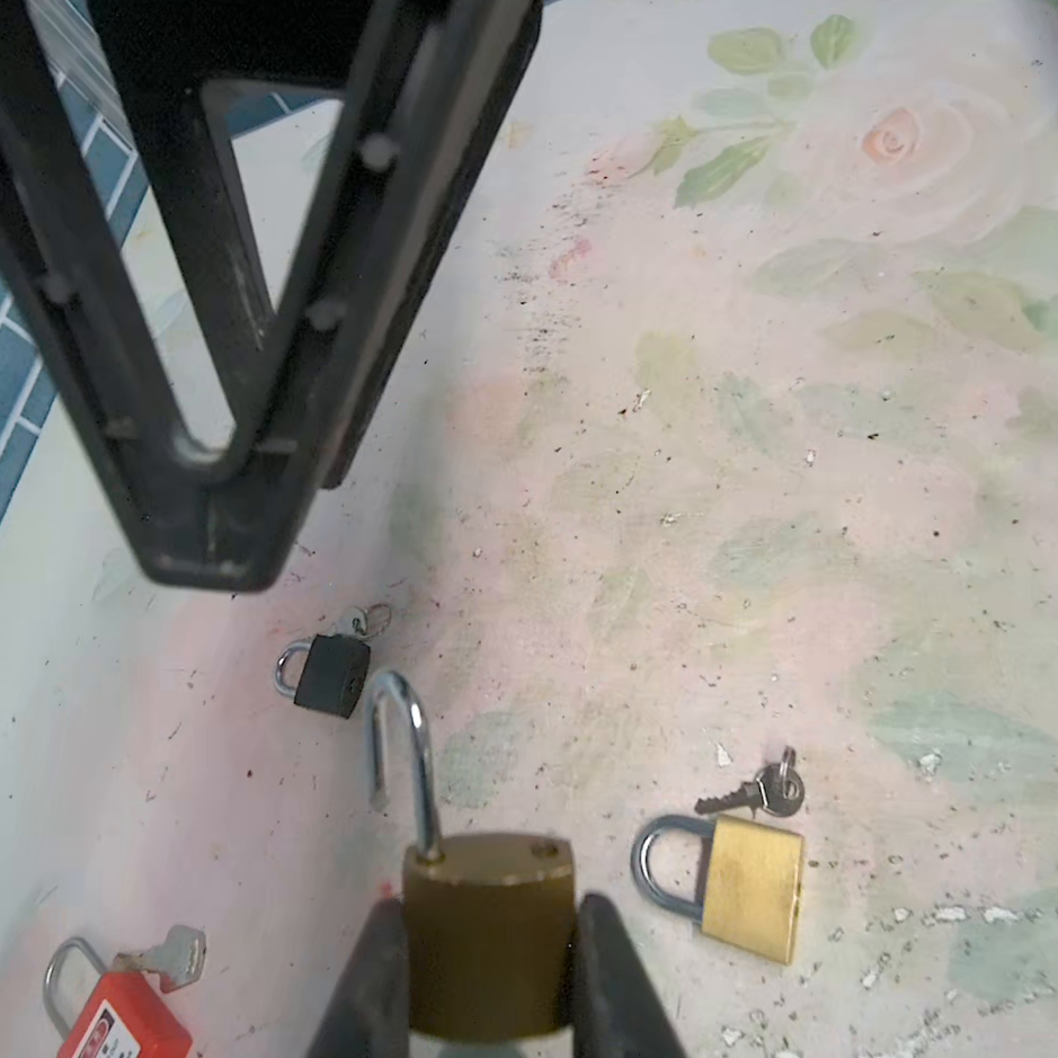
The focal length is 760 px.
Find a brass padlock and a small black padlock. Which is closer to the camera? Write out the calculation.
Brass padlock: pixel (490, 887), depth ≈ 8.6 cm
Small black padlock: pixel (332, 657), depth ≈ 35.1 cm
Depths: 8.6 < 35.1
Closer to the camera: brass padlock
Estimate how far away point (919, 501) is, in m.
0.27
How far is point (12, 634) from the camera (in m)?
0.49
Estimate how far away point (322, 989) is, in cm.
29.5
